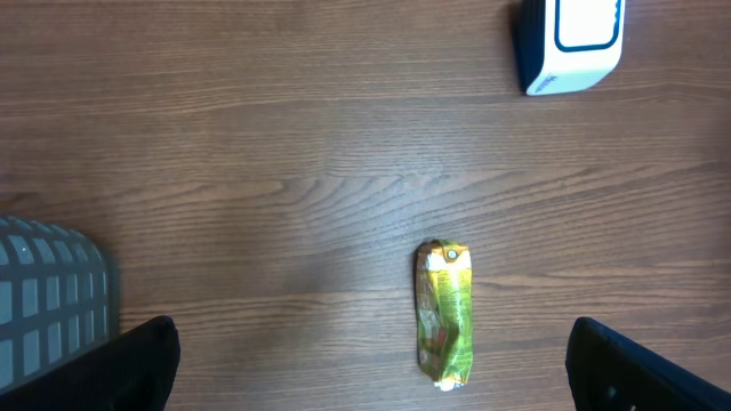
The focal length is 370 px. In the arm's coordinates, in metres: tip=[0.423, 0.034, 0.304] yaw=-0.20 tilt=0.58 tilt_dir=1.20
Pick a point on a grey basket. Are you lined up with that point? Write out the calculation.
Grey basket: pixel (59, 290)
Where the gripper would land: (333, 269)
Error right in the image ≈ -0.212 m
Error up in the image ≈ -0.013 m
Image right, in the arm's axes = (cos(yaw), sin(yaw)) = (cos(-0.20), sin(-0.20)) = (0.980, -0.199)
Image up, in the arm's axes = (-sin(yaw), cos(yaw)) = (0.199, 0.980)
Move = error right · image right + error up · image up = -0.212 · (0.980, -0.199) + (-0.013) · (0.199, 0.980) = (-0.210, 0.029) m
Goal = tip + move = (0.423, 0.034) + (-0.210, 0.029) = (0.213, 0.063) m
Distance to move = √((-0.210)² + 0.029²) = 0.212 m
Lined up (within 0.02 m)? 0.212 ≥ 0.02, so no
